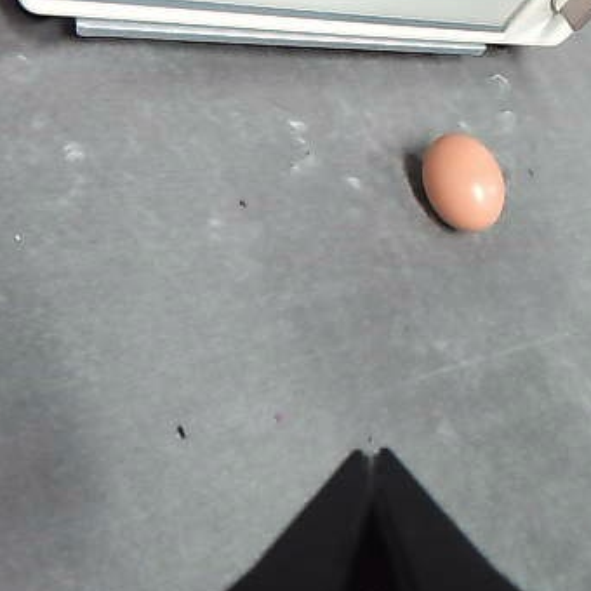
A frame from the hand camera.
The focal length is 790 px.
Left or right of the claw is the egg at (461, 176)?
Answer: right
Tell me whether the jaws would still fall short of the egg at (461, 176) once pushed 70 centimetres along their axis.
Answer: nope
